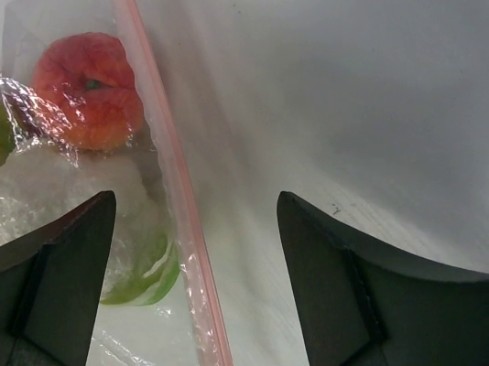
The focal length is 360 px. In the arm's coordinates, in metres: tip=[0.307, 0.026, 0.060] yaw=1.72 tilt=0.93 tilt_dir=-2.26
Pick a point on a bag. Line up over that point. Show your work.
Bag: at (72, 123)
Going straight down, the gripper lands at: (261, 173)
Gap right in the picture ≈ -0.066 m
Gap up in the picture ≈ 0.027 m
Picture right, in the arm's axes = (cos(yaw), sin(yaw)) = (cos(1.72), sin(1.72)) = (-0.149, 0.989)
Picture up, in the arm's axes = (-sin(yaw), cos(yaw)) = (-0.989, -0.149)
Move = gap right × picture right + gap up × picture up = -0.066 × (-0.149, 0.989) + 0.027 × (-0.989, -0.149) = (-0.017, -0.069) m
Target = tip + move = (0.307, 0.026) + (-0.017, -0.069) = (0.290, -0.043) m
Distance to move = √((-0.017)² + (-0.069)²) = 0.071 m
Already lined up (within 0.02 m)? 0.071 ≥ 0.02, so no
